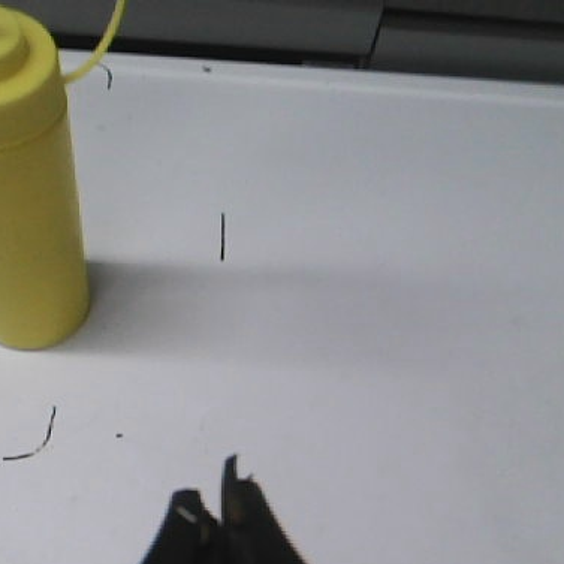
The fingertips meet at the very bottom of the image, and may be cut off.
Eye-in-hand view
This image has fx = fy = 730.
Identify whether the bottle @ (0, 193) is left or right of the gripper in the image.
Answer:
Left
which way in the cam pic up or down so the jaws face the bottle @ (0, 193)
Answer:
Up
Tell me whether the jaws would still fall short of the bottle @ (0, 193) once pushed 300 mm along their axis. Return a boolean.
Answer:
False
